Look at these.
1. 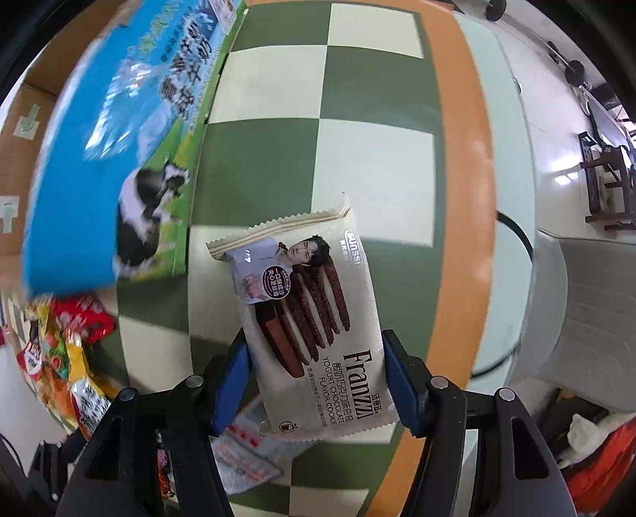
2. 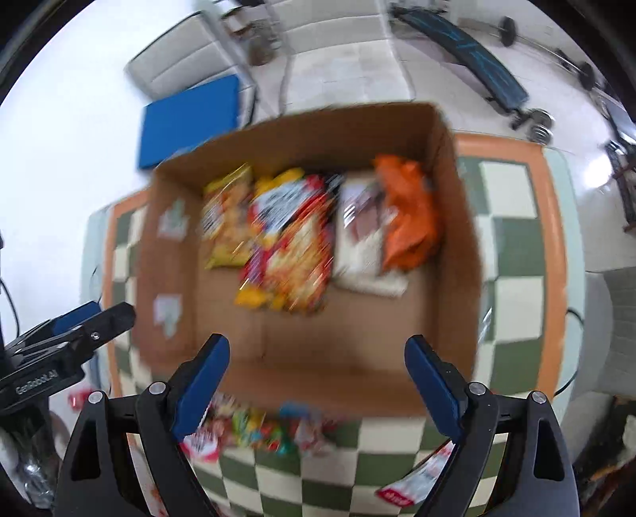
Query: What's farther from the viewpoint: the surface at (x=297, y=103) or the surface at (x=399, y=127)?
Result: the surface at (x=297, y=103)
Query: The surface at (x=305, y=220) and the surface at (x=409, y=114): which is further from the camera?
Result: the surface at (x=305, y=220)
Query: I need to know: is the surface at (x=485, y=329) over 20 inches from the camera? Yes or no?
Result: no
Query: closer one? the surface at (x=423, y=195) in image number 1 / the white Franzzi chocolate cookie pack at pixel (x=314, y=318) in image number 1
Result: the white Franzzi chocolate cookie pack at pixel (x=314, y=318) in image number 1
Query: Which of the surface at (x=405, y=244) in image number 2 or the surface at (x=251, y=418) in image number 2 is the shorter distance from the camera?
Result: the surface at (x=405, y=244) in image number 2
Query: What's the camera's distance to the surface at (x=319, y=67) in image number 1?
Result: 4.5 inches
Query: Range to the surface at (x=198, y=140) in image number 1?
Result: 4.9 inches
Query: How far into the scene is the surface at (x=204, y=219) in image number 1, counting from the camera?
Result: 5.1 inches
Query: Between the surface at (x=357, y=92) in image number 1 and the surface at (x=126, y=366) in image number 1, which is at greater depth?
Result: the surface at (x=126, y=366) in image number 1
